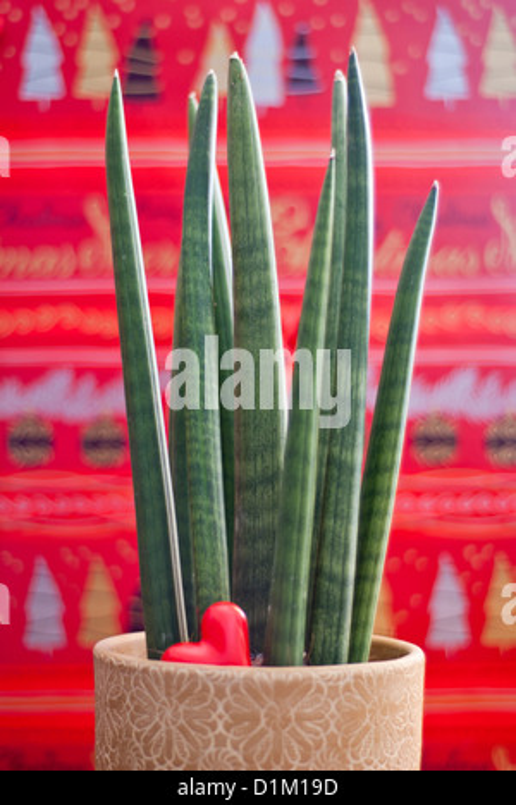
From the camera, how far is the pot rim?
(A) 43 centimeters
(B) 64 centimeters
(C) 141 centimeters
(D) 95 centimeters
B
Tell me how far into the scene the cylindrical green leaf located at (x=351, y=434) sits, measured from the camera.
(A) 111 centimeters
(B) 32 centimeters
(C) 59 centimeters
C
How much distance lies between the red heart ornament located at (x=217, y=639) and the beige plant pot located at (x=257, y=714), point to point?
(A) 4 centimeters
(B) 8 centimeters
A
What's the z-distance of the green leaf with stripe located at (x=253, y=339) from the camera?
(A) 59 centimeters
(B) 100 centimeters
A
What distance separates the potted snake plant from the camera?
(A) 60 centimeters
(B) 31 centimeters
A
